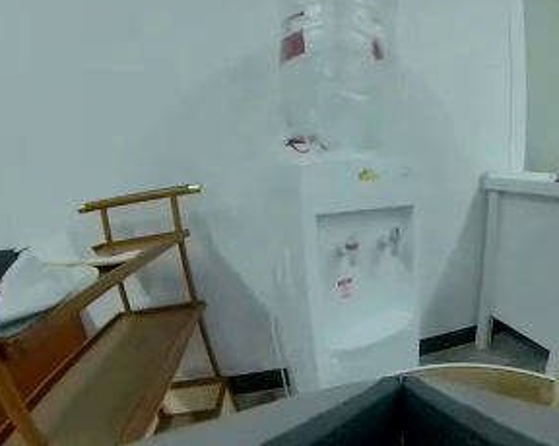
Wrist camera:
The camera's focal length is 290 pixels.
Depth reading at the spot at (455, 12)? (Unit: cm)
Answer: 87.4 centimeters
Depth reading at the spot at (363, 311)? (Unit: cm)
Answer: 65.6 centimeters
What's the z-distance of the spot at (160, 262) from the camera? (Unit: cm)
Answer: 107.9 centimeters
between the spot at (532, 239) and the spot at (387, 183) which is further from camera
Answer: The spot at (532, 239)
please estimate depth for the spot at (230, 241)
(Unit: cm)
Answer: 105.2 centimeters
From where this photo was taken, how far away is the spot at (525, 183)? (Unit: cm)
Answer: 77.1 centimeters
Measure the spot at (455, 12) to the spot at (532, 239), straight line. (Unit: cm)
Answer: 96.9 centimeters
